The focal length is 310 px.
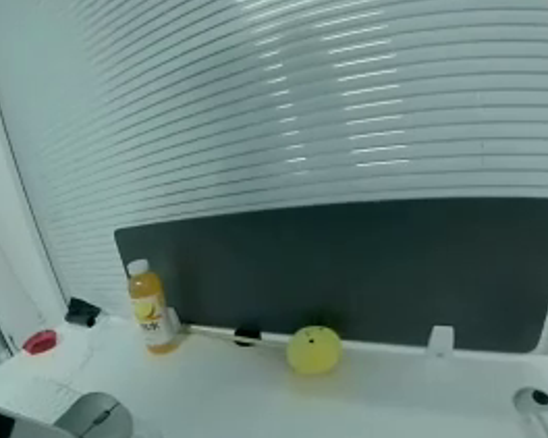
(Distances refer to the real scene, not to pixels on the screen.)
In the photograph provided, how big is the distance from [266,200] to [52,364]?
571 mm

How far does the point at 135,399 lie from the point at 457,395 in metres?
0.49

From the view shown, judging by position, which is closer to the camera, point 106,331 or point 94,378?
point 94,378

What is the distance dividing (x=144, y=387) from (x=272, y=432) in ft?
0.81

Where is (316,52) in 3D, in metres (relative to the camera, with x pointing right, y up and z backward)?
(0.067, 0.235, -0.457)

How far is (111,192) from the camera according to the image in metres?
0.62

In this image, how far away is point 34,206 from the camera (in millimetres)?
730

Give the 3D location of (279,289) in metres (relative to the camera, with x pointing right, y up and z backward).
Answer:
(0.011, -0.119, -0.540)

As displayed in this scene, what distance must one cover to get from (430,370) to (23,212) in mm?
1042

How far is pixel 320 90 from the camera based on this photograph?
0.47m

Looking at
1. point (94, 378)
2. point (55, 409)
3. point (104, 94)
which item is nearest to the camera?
point (55, 409)

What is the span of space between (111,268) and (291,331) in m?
0.45

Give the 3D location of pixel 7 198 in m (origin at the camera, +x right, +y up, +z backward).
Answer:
(-1.377, 0.194, -1.318)

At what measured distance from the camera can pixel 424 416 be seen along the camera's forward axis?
0.36 metres

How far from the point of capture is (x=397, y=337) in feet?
1.60

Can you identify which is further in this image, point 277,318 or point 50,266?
point 50,266

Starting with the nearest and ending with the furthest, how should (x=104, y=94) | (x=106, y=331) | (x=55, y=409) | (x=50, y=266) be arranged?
(x=55, y=409) < (x=104, y=94) < (x=106, y=331) < (x=50, y=266)

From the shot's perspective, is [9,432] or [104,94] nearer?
[9,432]

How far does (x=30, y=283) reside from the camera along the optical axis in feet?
4.90

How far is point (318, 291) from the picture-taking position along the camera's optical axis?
1.693 feet

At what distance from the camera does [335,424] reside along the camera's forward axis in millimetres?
360

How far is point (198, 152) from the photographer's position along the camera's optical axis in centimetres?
54.7

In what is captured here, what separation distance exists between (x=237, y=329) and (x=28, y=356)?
0.53 metres
